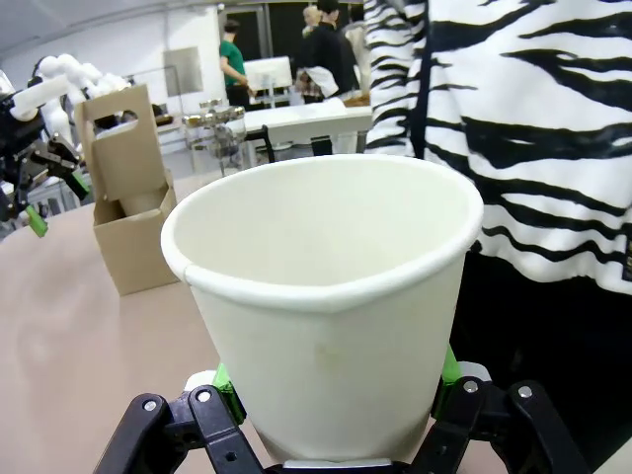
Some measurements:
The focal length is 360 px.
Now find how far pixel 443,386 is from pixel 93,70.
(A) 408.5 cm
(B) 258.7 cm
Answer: (B) 258.7 cm
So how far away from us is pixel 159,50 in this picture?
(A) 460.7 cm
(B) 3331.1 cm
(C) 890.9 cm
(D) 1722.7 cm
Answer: (A) 460.7 cm
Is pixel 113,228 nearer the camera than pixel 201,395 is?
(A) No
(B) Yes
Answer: (A) No
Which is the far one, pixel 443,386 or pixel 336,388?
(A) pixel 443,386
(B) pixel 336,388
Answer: (A) pixel 443,386
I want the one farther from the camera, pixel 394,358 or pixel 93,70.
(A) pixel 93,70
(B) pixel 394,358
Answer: (A) pixel 93,70
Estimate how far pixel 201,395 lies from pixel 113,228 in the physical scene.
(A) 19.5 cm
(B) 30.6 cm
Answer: (B) 30.6 cm
